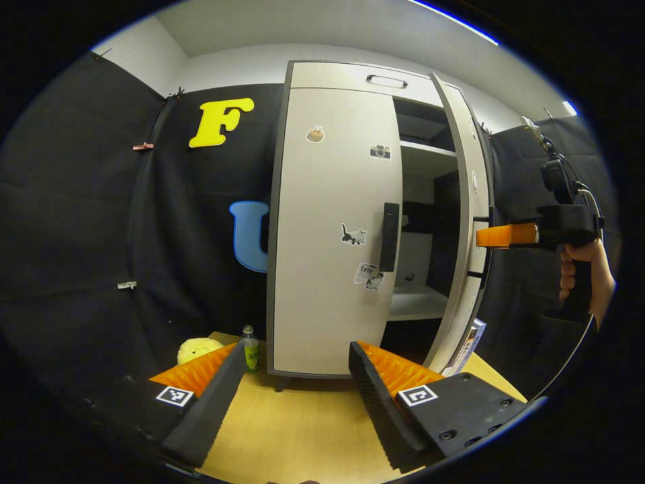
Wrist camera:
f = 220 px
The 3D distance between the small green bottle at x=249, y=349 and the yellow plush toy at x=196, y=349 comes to 6.9 in.
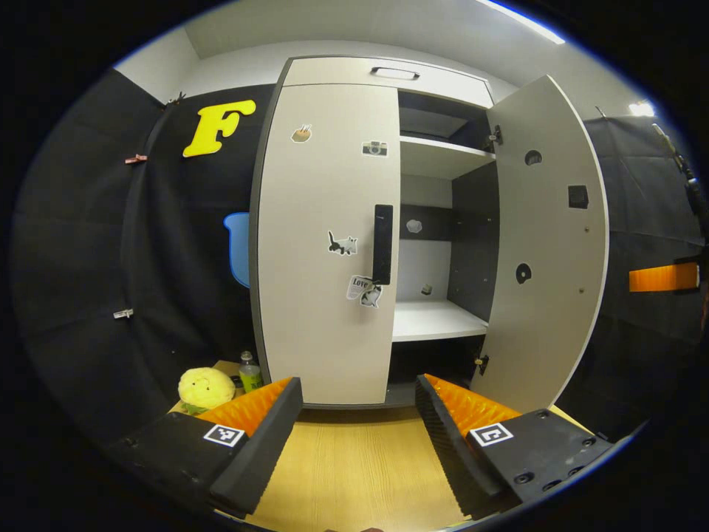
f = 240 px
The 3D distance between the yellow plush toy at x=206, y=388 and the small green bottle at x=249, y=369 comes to 6.1 in.
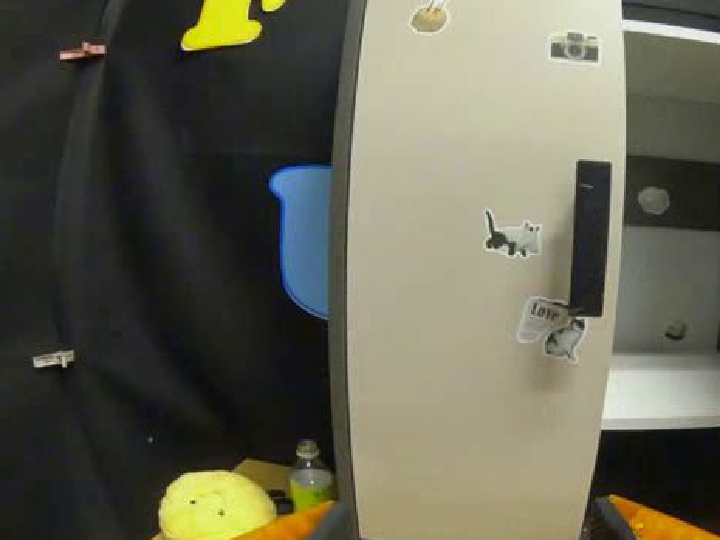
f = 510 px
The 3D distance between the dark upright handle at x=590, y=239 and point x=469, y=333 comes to 5.8 in.
